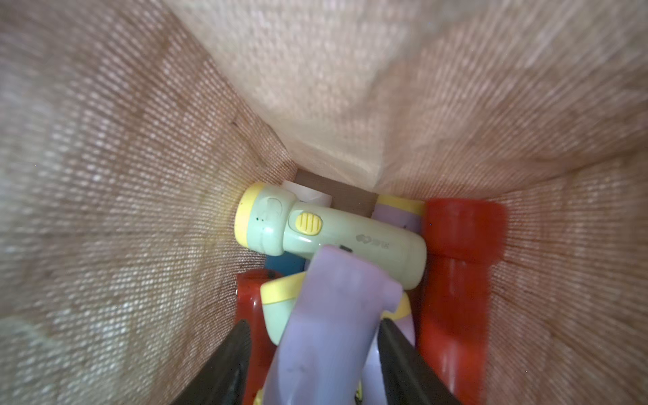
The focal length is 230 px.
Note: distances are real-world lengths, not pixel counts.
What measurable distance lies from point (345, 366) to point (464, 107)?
93 mm

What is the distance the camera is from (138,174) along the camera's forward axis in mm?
79

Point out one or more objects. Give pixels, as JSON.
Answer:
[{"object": "red flashlight", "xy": [455, 245]}]

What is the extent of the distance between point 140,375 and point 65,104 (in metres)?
0.104

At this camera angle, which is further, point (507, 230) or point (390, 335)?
point (507, 230)

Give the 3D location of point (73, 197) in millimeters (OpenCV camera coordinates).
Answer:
(-69, -1, 64)

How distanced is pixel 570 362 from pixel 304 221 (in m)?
0.132

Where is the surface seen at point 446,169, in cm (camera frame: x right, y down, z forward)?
(6.4, -1.5, 11.1)

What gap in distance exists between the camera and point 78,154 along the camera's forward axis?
0.203 feet

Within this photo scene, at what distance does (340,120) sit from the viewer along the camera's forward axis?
0.085 m

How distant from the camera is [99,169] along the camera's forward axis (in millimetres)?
68

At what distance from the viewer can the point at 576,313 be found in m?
0.091

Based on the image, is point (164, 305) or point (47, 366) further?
point (164, 305)

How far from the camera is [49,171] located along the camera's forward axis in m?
0.058

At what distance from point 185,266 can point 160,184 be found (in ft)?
0.149

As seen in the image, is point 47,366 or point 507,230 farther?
point 507,230

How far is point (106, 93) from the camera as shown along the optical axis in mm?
63

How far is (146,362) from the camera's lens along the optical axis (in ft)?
0.332
